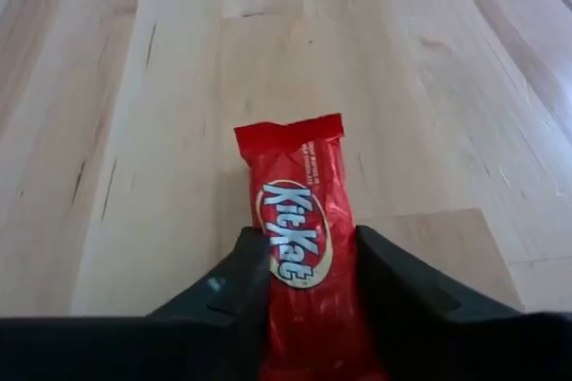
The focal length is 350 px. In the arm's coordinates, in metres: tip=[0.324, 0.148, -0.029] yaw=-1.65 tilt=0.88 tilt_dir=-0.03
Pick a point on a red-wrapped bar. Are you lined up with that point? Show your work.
Red-wrapped bar: pixel (299, 238)
Spot straight below the gripper: (319, 246)
Gap right in the image ≈ -0.006 m
Gap up in the image ≈ -0.008 m, after correcting for the viewing angle (in raw pixels, the point is above the landing spot)
Image right, in the arm's axes = (cos(yaw), sin(yaw)) = (cos(-1.65), sin(-1.65)) = (-0.079, -0.997)
Image up, in the arm's axes = (-sin(yaw), cos(yaw)) = (0.997, -0.079)
Move = gap right · image right + gap up · image up = -0.006 · (-0.079, -0.997) + (-0.008) · (0.997, -0.079) = (-0.008, 0.007) m
Goal = tip + move = (0.324, 0.148) + (-0.008, 0.007) = (0.316, 0.155) m
Length of the move = √((-0.008)² + 0.007²) = 0.011 m
Lined up (within 0.02 m)? 0.011 < 0.02, so yes
